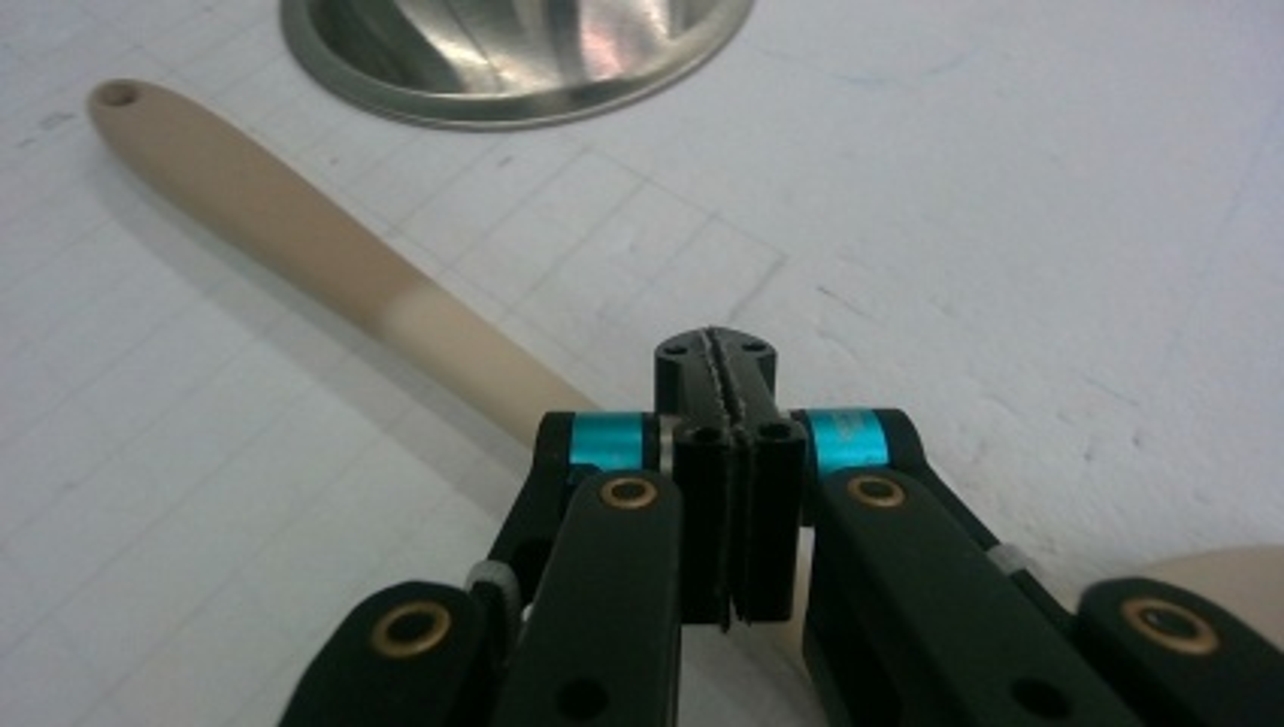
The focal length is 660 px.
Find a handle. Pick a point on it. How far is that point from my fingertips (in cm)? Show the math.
Where the fingertips would meet: at (693, 401), depth ≈ 11.2 cm
Handle: at (289, 228), depth ≈ 14.6 cm
Ahead = object depth − fingertip depth = 14.6 − 11.2 = 3.4 cm
Right of the fingertips ≈ -8.7 cm
Down from the fingertips ≈ -3.6 cm
Straight-line distance = √(ahead² + right² + down²) = √(3.4² + (-8.7)² + (-3.6)²) = 10.0 cm
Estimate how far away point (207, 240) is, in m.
0.15
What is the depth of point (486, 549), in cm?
11.6
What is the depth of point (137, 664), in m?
0.11
